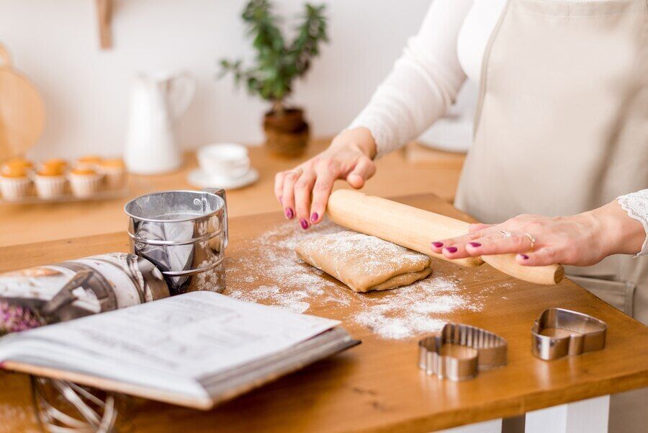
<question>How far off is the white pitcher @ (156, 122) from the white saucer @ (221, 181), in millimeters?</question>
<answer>approx. 174 mm</answer>
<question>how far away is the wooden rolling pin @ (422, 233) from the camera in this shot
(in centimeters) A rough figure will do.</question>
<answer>approx. 124 cm</answer>
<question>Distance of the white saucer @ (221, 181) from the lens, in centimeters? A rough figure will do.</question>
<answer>approx. 185 cm</answer>
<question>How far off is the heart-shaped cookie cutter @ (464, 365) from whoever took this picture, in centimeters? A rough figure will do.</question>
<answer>approx. 106 cm</answer>
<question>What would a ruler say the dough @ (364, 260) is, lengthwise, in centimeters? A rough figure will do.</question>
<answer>approx. 16 cm</answer>
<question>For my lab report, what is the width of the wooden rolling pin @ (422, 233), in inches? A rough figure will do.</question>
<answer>approx. 2 in</answer>
